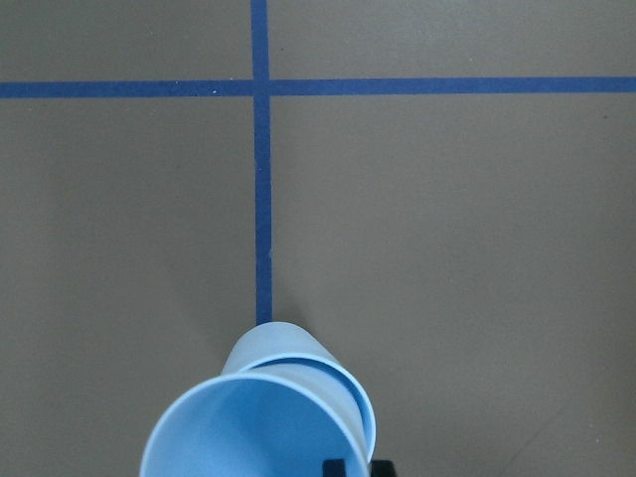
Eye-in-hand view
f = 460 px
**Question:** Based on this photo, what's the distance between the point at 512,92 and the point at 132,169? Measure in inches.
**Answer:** 9.4

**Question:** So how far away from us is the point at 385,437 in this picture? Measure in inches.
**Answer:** 11.2

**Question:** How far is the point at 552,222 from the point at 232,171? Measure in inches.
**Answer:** 8.0

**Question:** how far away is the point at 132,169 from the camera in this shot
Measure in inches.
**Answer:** 11.0

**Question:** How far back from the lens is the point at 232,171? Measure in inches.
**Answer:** 11.1

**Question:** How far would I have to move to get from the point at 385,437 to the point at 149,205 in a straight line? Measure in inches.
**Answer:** 8.0

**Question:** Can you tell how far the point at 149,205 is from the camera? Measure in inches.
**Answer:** 11.0

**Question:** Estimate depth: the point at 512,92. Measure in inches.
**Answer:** 11.3

